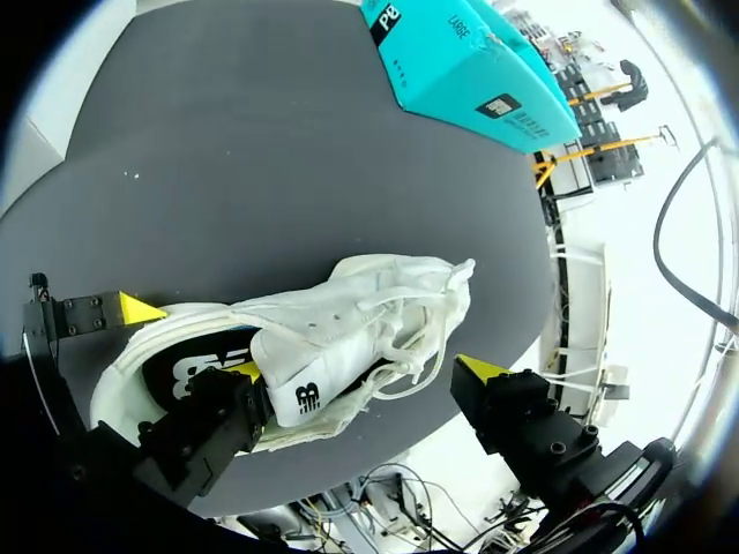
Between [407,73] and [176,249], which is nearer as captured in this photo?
[176,249]

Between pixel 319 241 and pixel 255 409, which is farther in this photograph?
pixel 319 241

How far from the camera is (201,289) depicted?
15.3cm

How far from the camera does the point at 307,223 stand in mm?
198

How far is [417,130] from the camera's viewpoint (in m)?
0.268

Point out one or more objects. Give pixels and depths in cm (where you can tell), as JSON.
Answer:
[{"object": "laces", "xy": [422, 339]}, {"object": "dark insole", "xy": [186, 374]}, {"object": "tongue", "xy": [306, 387], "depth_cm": 7.7}]

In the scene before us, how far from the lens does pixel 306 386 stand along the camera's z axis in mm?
77

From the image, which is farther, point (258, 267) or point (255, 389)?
point (258, 267)

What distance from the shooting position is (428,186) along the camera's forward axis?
0.269 meters

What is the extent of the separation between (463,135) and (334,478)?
487 mm

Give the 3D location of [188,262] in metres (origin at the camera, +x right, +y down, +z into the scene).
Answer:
(-0.137, -0.007, 0.149)

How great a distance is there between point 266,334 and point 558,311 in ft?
10.762

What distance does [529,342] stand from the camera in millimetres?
391

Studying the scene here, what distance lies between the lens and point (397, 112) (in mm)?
254

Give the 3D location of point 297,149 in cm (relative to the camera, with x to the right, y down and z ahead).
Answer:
(-6.5, -11.0, 19.4)

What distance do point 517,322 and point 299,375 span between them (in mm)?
405

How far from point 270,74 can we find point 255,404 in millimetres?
283

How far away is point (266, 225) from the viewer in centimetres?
18.1
